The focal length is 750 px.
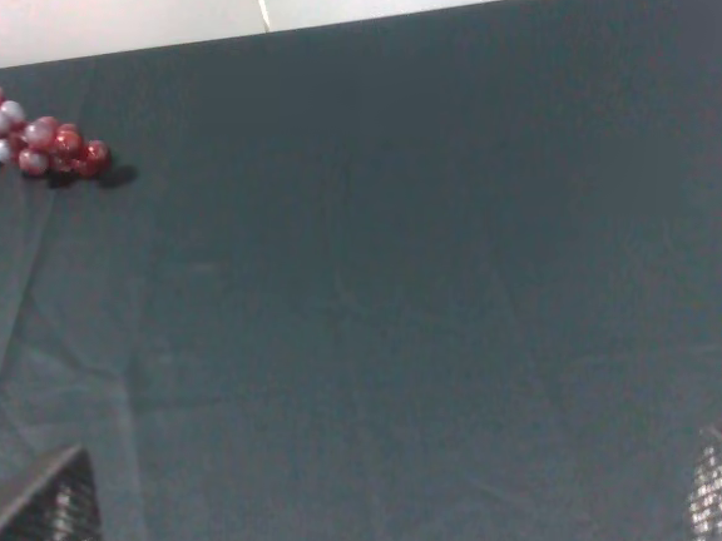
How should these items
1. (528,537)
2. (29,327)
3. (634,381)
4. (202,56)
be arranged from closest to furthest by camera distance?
(528,537)
(634,381)
(29,327)
(202,56)

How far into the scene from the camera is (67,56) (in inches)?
25.78

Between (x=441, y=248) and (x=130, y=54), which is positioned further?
(x=130, y=54)

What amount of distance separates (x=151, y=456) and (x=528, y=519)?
0.606 feet

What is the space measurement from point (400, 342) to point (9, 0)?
459 millimetres

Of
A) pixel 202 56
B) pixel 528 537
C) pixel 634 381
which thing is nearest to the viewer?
pixel 528 537

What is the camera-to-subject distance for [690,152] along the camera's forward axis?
474 millimetres

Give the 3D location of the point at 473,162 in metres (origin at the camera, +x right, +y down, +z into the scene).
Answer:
(0.073, -0.070, 0.493)

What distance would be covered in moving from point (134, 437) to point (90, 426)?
0.03 meters

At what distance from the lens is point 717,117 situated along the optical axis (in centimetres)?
49.2

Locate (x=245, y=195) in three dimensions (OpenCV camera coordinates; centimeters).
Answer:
(-7.6, -4.9, 49.7)

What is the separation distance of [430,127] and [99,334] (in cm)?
25.5

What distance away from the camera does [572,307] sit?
0.41 m

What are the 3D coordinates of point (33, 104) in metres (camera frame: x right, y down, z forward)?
(-0.255, -0.129, 0.595)

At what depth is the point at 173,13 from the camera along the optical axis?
630 mm

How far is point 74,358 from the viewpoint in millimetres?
425

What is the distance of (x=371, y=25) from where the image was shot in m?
0.61

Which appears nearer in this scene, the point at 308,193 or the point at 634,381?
the point at 634,381

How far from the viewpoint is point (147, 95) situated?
1.918 ft

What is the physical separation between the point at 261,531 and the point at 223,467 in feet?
0.13

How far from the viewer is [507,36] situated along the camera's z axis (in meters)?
0.58

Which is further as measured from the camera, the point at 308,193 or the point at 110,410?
the point at 308,193

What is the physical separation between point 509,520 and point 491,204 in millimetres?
200
